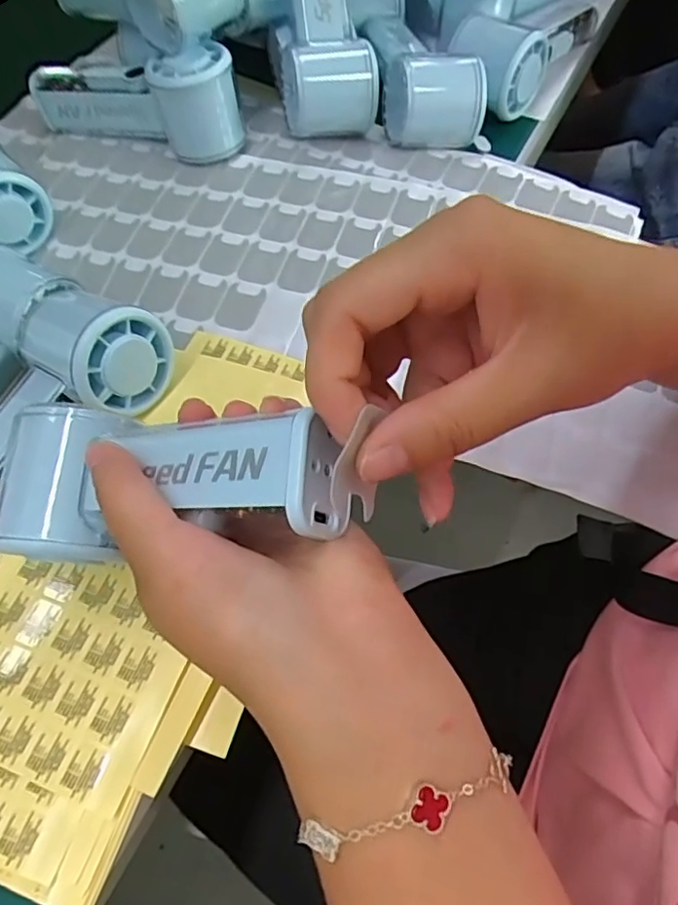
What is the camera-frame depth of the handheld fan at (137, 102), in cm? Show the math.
Edges: (47, 125), (237, 94)
Physical size parallel to the image plane: about 13.9 cm
Size in the image = sqrt((237 - 47)^2 + (125 - 94)^2) = 193 px
Focal length: about 600 px
Depth = focal length * physical size / size in the image = 600 * 13.9 / 193 = 43.2 cm
